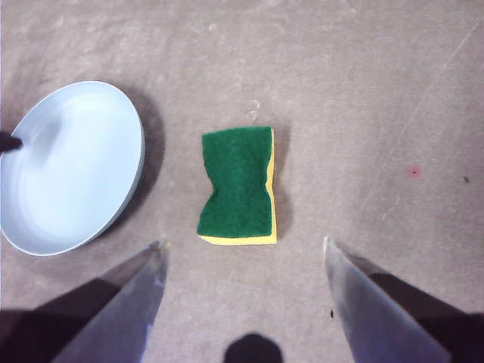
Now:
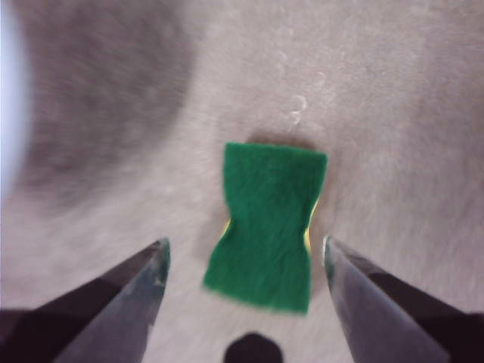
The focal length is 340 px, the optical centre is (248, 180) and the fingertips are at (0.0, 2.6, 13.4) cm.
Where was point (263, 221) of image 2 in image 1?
[232, 179]
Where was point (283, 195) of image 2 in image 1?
[244, 158]
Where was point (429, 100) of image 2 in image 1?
[344, 82]
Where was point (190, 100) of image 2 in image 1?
[179, 120]
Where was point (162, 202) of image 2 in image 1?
[167, 193]
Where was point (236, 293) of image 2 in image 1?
[220, 230]
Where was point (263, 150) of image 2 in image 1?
[227, 132]
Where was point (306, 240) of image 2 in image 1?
[267, 188]
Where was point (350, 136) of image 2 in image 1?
[292, 118]
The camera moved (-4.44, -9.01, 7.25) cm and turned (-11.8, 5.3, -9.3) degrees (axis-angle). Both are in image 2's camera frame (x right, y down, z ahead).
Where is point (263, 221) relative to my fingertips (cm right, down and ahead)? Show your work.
Match in image 1: (232, 179)
Lens distortion: small
Without the rotation = (232, 179) rotated by (11.8, -5.3, 9.3) degrees = (206, 103)
Shift in y = 103 - 221 = -118 px
Pixels from centre = 103 - 180 = -77 px
Depth = (focal length * move down - pixels from centre * move ahead) / shift = (340 * (-9.01) - (-77) * 7.25) / (-118) = (-3063.4 - (-558.25)) / (-118) = -2505.15 / (-118) = 21.2 cm
Right of the camera = (x - centre x) * depth / focal length = (263 - 248) * 21.2 / 340 = 0.9 cm
Down from the camera = (y - centre y) * depth / focal length = (221 - 180) * 21.2 / 340 = 2.6 cm
From the fingertips = (right, down, depth) - fingertips = (0.9, 2.6, 21.2) - (0.0, 2.6, 13.4) = (0.9, 0.0, 7.8) cm
Is that point where the fingertips would close? no
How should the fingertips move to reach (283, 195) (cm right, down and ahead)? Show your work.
Match in image 1: (244, 158)
Lens distortion: small
Without the rotation = (244, 158) rotated by (11.8, -5.3, 9.3) degrees = (221, 83)
Shift in y = 83 - 195 = -112 px
Pixels from centre = 83 - 180 = -97 px
Depth = (focal length * move down - pixels from centre * move ahead) / shift = (340 * (-9.01) - (-97) * 7.25) / (-112) = (-3063.4 - (-703.25)) / (-112) = -2360.15 / (-112) = 21.1 cm
Right of the camera = (x - centre x) * depth / focal length = (283 - 248) * 21.1 / 340 = 2.2 cm
Down from the camera = (y - centre y) * depth / focal length = (195 - 180) * 21.1 / 340 = 0.9 cm
From the fingertips = (right, down, depth) - fingertips = (2.2, 0.9, 21.1) - (0.0, 2.6, 13.4) = (2.2, -1.7, 7.7) cm
Is that point where the fingertips would close? no
